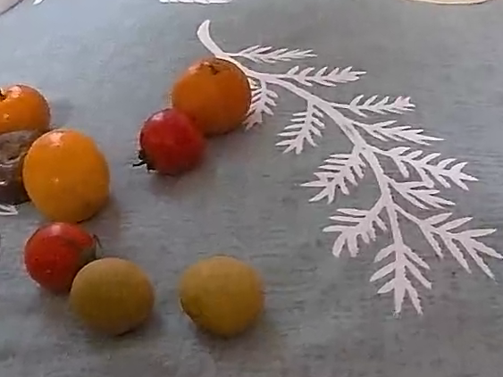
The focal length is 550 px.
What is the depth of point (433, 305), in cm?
17.6
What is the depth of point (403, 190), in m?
0.22
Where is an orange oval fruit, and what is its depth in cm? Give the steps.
Pixel: (215, 94)
Edge pixels: (186, 69), (244, 119)
Apparent size = √((244 - 186)² + (119 - 69)²) = 77 px
True size ≈ 3.7 cm
Distance = focal length × true size / apparent size = 550 × 3.7 / 77 = 26.4 cm
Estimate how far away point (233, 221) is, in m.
0.22
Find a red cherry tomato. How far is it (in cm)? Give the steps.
Pixel: (56, 251)
Edge pixels: (35, 281), (79, 226)
Apparent size = √((79 - 35)² + (281 - 226)²) = 70 px
True size ≈ 2.7 cm
Distance = focal length × true size / apparent size = 550 × 2.7 / 70 = 21.2 cm
